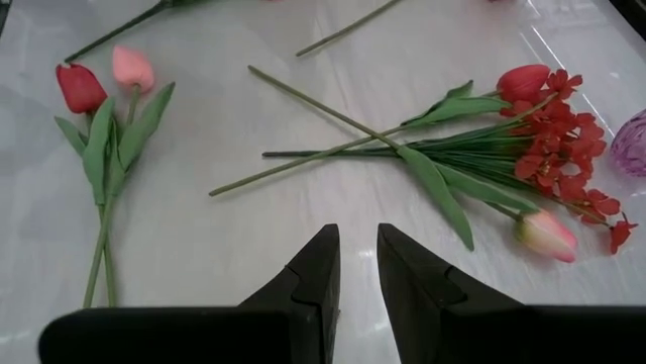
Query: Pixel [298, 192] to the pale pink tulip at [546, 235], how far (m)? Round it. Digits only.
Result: 0.19
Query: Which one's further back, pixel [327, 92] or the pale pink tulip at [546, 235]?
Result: pixel [327, 92]
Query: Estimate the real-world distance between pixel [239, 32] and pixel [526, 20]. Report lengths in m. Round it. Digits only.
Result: 0.34
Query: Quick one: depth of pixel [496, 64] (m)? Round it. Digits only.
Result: 0.36
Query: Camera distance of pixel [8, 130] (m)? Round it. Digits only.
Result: 0.30
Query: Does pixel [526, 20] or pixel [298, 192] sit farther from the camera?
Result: pixel [526, 20]
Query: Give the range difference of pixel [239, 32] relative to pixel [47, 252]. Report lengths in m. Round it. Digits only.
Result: 0.12
